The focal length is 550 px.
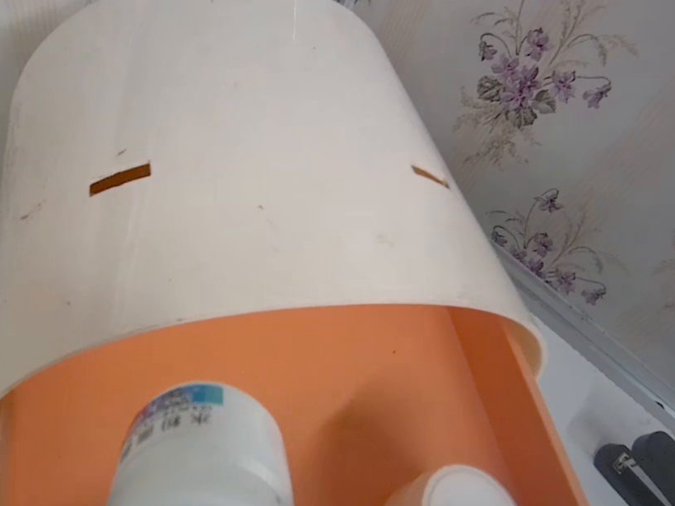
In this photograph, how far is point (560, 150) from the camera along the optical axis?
1.877 ft

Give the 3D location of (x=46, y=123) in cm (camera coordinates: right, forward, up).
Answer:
(-11.8, 20.5, 5.0)

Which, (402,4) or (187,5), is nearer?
(187,5)

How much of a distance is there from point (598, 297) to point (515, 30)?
0.256 metres

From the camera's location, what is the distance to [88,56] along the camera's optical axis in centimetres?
21.6

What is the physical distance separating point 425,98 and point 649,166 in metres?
0.203

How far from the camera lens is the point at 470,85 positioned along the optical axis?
0.588 metres

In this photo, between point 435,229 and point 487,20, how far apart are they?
16.22 inches

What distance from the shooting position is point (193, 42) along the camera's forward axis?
21.4 centimetres

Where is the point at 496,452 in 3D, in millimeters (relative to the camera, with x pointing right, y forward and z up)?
(58, 240, -73)

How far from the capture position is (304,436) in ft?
0.707

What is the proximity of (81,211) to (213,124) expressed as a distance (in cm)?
5.4

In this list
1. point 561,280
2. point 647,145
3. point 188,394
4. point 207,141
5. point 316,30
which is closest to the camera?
point 188,394

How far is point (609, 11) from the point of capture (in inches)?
19.58

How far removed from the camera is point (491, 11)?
0.543 metres

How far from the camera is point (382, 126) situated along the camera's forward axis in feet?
0.729

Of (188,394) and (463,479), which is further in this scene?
(463,479)

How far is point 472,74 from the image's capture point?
1.906 feet

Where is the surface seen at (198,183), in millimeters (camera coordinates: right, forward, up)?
(-46, 174, 21)

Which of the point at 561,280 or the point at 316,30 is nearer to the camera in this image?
the point at 316,30

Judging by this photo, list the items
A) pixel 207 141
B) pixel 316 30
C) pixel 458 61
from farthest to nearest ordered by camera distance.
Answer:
pixel 458 61, pixel 316 30, pixel 207 141

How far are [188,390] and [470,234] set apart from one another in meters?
0.140

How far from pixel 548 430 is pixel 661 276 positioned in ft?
1.357
